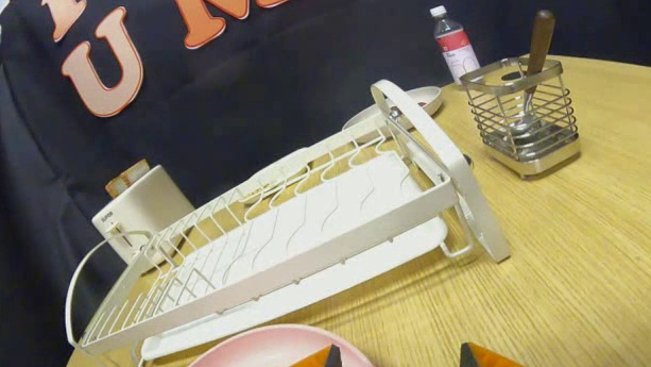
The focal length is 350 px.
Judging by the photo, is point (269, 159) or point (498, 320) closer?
point (498, 320)

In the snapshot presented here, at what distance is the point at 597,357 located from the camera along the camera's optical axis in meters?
0.105

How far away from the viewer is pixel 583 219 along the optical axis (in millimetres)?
196

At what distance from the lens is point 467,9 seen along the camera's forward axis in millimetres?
653

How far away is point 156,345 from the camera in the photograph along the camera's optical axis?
0.303 meters

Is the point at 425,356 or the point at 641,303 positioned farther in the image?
the point at 425,356

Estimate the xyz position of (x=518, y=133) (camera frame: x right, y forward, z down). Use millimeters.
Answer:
(167, 269, -54)

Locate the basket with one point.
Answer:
(527, 115)

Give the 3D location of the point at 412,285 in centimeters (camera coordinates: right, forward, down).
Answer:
(6.1, 23.5, 8.5)

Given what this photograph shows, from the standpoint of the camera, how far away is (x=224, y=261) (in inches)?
17.05

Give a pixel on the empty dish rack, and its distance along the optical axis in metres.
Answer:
(298,232), 0.391 metres

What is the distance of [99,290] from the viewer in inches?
32.28

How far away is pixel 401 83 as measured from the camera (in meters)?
0.736

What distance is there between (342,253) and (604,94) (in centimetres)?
43.1

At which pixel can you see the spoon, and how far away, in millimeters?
(534, 67), 220 millimeters

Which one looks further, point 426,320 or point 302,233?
point 302,233

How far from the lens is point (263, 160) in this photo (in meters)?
0.827

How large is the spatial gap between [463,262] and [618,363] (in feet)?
0.463

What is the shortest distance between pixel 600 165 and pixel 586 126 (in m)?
0.099

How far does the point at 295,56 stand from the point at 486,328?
0.715 m
